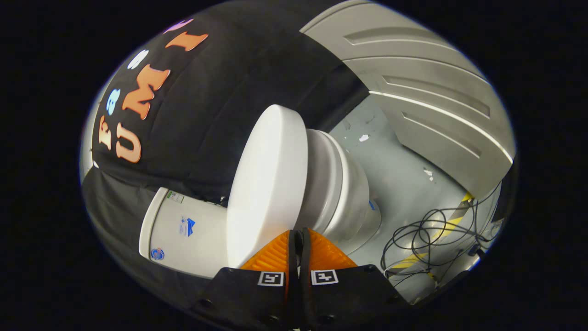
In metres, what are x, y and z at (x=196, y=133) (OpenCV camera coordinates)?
(-0.649, -0.283, 0.775)

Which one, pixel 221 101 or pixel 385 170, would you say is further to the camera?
pixel 221 101

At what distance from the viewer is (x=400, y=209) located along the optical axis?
0.436m

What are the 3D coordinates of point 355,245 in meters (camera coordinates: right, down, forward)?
(0.209, 0.310, 0.464)

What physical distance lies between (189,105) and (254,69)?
45.4 cm

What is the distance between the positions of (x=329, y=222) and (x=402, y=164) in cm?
50.6

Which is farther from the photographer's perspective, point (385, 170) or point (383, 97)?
point (385, 170)

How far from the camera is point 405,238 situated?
0.369 m

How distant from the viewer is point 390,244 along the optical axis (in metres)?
0.399

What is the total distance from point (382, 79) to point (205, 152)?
1.063m

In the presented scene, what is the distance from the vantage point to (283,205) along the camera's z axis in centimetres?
14.1

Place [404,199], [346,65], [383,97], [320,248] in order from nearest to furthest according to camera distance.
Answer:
[320,248]
[383,97]
[404,199]
[346,65]

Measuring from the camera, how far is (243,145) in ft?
3.130

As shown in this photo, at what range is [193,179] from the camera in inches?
39.69

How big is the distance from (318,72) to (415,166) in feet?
2.595

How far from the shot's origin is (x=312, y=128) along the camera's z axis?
997 millimetres

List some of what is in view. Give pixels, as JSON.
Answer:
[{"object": "toilet lid", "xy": [268, 184]}]

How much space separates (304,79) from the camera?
2.438ft
